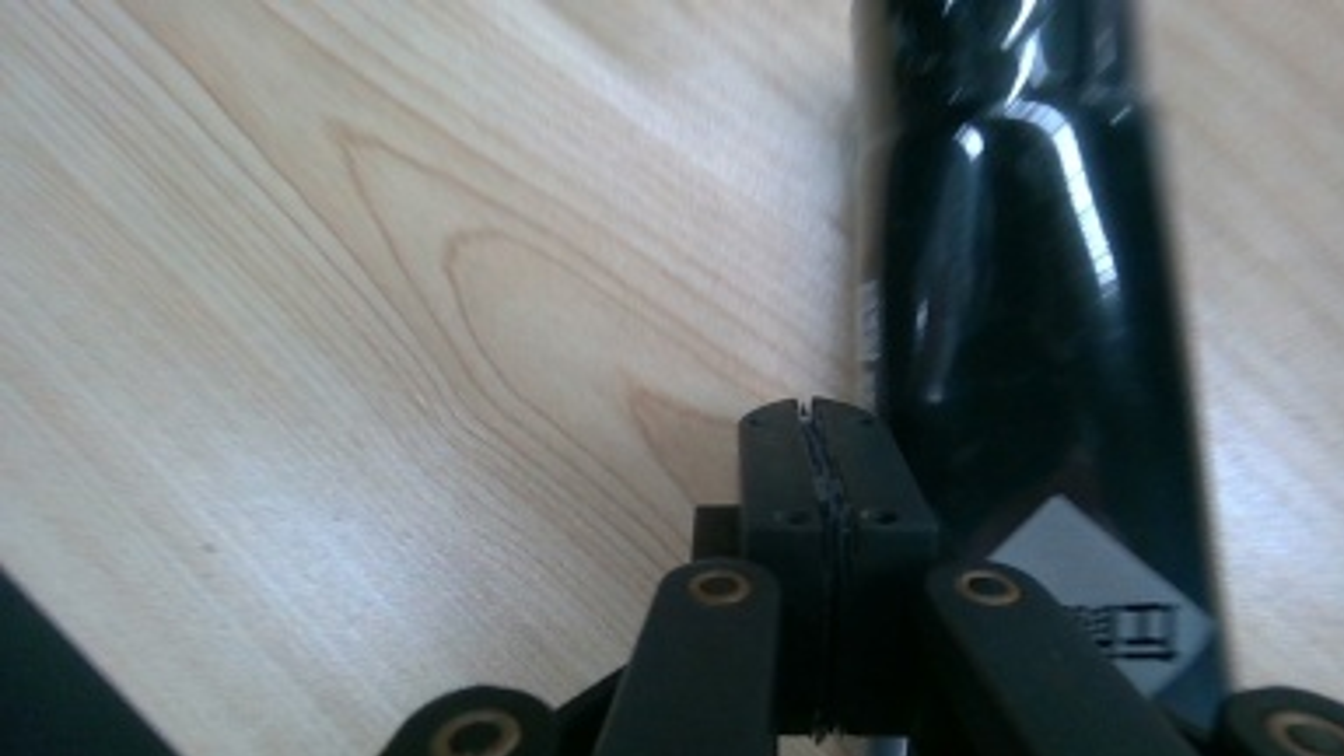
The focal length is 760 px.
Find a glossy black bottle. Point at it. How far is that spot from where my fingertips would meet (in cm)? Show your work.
Where the fingertips would meet: pixel (800, 463), depth ≈ 11.2 cm
Glossy black bottle: pixel (1023, 320), depth ≈ 9.8 cm
Ahead = object depth − fingertip depth = 9.8 − 11.2 = -1.4 cm
Right of the fingertips ≈ 2.8 cm
Down from the fingertips ≈ -1.9 cm
Distance = √(ahead² + right² + down²) = √((-1.4)² + 2.8² + (-1.9)²) = 3.7 cm
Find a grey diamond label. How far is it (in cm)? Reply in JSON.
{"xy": [1146, 624], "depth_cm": 9.0}
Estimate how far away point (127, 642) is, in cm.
13.6
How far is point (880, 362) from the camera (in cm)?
9.0
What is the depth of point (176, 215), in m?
0.14
